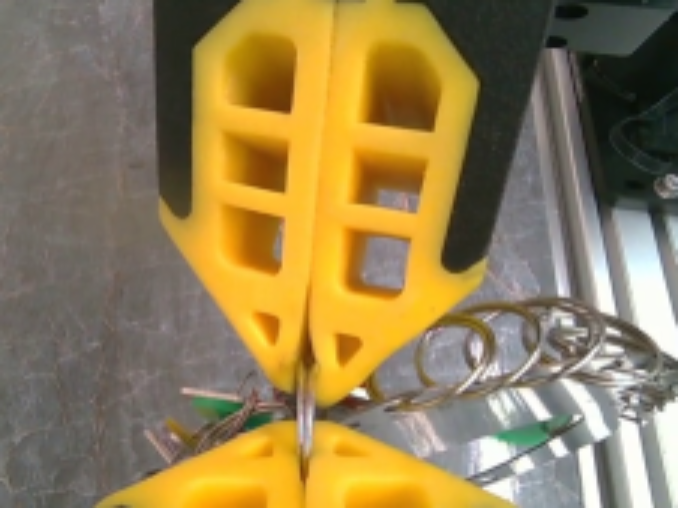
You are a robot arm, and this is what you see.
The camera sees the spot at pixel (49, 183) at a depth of 28 cm.
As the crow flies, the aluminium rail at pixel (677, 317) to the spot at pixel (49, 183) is 33 cm.
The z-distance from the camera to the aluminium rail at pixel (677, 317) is 29 cm.
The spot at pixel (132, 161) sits 29 cm from the camera.
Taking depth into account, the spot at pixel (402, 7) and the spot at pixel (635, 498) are 25 cm apart.
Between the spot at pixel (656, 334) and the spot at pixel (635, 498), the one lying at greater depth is the spot at pixel (656, 334).
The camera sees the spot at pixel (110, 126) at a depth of 30 cm.
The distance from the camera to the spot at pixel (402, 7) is 7 cm.
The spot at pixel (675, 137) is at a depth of 33 cm.
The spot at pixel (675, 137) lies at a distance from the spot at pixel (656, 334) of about 13 cm.
